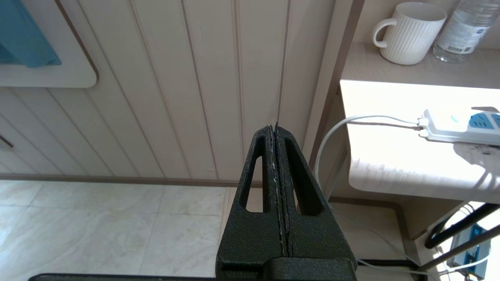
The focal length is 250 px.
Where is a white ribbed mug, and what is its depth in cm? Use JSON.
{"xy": [415, 22], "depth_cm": 43.0}
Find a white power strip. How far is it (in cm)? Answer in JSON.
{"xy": [452, 125], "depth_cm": 35.5}
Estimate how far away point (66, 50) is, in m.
0.604
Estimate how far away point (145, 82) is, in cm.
68.2
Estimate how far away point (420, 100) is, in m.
0.423
